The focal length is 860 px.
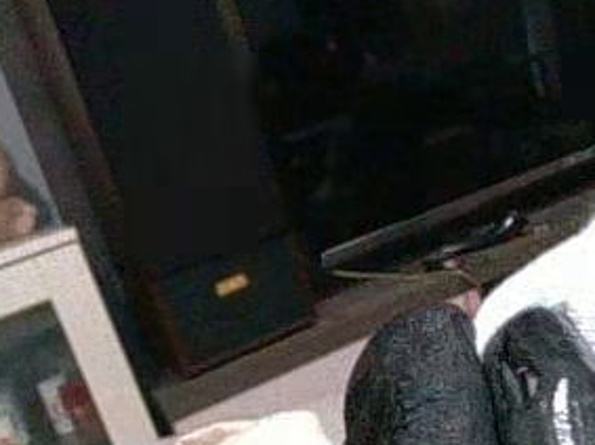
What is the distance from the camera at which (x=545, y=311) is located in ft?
0.300

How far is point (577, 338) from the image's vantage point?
0.284ft

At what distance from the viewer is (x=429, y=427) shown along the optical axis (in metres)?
0.068

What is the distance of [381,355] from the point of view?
0.086m

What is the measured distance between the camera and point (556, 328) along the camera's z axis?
8.6 centimetres

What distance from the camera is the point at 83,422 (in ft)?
4.281
